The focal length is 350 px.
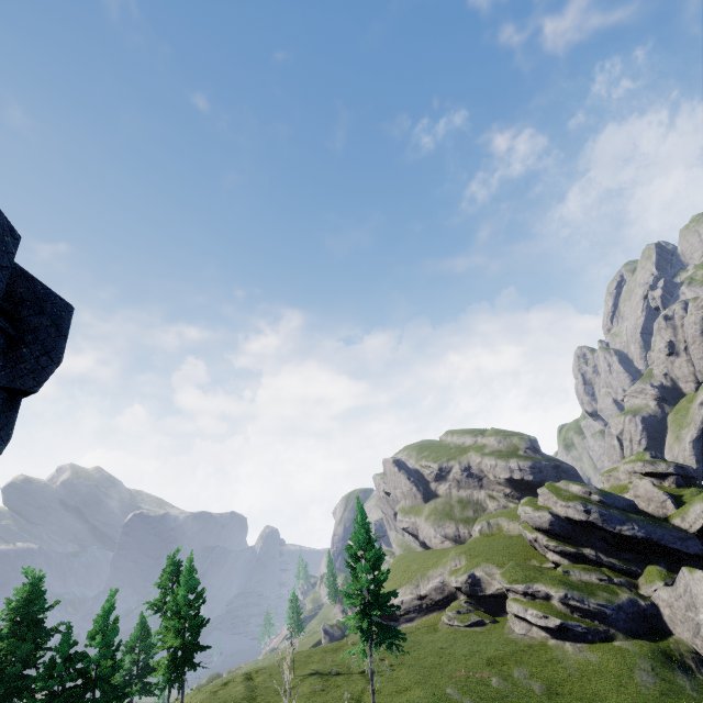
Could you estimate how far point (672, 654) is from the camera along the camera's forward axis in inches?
1342

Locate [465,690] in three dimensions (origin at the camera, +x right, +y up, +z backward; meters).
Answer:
(10.08, -30.04, -31.16)

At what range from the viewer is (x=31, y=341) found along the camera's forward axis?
5.94 metres

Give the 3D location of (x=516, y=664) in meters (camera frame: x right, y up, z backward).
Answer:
(16.42, -31.03, -34.91)

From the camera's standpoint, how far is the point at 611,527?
4281 cm

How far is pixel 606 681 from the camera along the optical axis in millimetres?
31266

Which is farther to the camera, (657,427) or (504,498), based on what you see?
(657,427)

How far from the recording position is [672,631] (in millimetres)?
36375

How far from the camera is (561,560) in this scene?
4556 centimetres

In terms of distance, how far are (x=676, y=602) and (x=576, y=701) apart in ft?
54.6

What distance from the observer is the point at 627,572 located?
42.1 m

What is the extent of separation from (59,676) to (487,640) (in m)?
40.2

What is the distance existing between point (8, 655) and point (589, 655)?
5023 centimetres

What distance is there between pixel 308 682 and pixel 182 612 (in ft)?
49.7

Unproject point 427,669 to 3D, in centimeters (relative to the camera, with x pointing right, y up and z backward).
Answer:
(766, -3189, -3525)

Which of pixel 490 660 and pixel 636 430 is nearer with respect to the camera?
pixel 490 660

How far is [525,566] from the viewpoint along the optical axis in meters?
45.5

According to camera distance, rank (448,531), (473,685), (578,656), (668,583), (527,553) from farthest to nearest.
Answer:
(448,531)
(527,553)
(668,583)
(578,656)
(473,685)

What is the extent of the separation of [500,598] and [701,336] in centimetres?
7530

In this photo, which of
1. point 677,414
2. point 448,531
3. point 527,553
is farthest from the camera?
point 677,414

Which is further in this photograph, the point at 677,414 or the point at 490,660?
the point at 677,414

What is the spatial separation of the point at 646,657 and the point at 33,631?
175ft

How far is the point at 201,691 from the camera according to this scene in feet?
124
